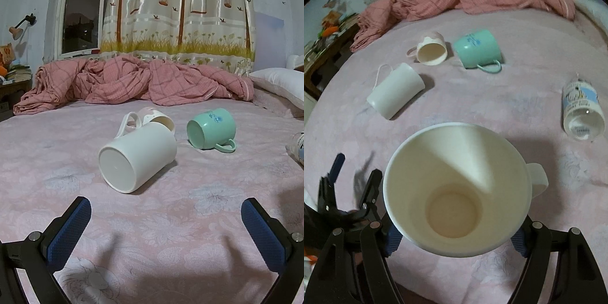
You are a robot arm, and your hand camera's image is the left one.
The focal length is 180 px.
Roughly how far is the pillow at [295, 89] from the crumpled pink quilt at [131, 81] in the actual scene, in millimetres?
roughly 913 millimetres
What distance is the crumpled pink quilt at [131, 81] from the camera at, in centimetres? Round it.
roughly 95 centimetres
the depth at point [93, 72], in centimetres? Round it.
roughly 102 centimetres
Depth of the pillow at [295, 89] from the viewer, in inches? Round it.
roughly 25 inches
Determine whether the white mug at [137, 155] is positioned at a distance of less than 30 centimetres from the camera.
yes
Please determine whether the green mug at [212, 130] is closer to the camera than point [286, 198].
no
